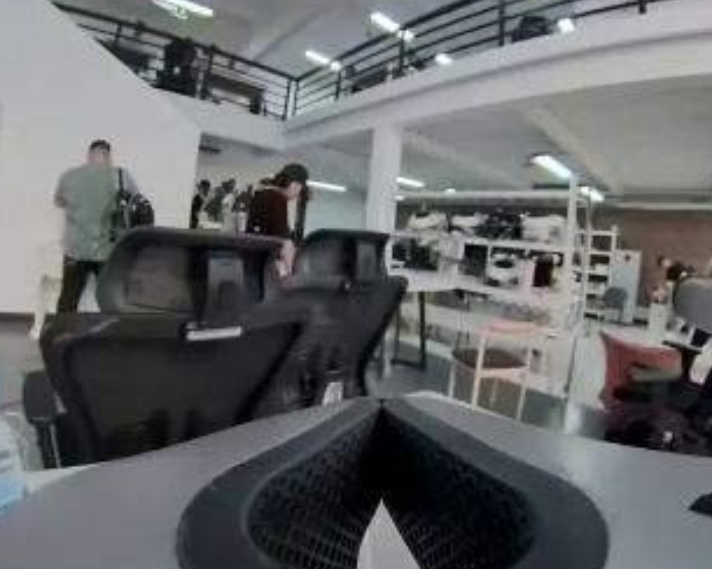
Prompt: What is the distance between the camera and the point at (367, 22) in m?
Response: Along the camera's viewing axis, the point at (367, 22) is 4.78 m out.

Prompt: What is the depth value of the point at (412, 371) in m?
Response: From where the picture was taken, the point at (412, 371) is about 2.85 m away.

Prompt: Distance, the point at (535, 283) to the point at (412, 371) in m?
Response: The distance of the point at (535, 283) from the point at (412, 371) is about 1.28 m.

Prompt: What's nearer the camera in this picture, the point at (302, 106) or the point at (535, 283)?
Response: From the camera's viewpoint, the closer of the point at (302, 106) and the point at (535, 283) is the point at (535, 283).

Prompt: What's the depth to the point at (545, 341) in m?
Response: The point at (545, 341) lies at roughly 2.75 m from the camera.

Prompt: Out of the point at (309, 54) and the point at (409, 364), which is closer in?
Response: The point at (309, 54) and the point at (409, 364) differ in depth, and the closer of them is the point at (409, 364).

Prompt: How far is the point at (409, 364) to the point at (302, 106) in m?
Response: The straight-line distance between the point at (409, 364) and the point at (302, 106) is 4.26 m.

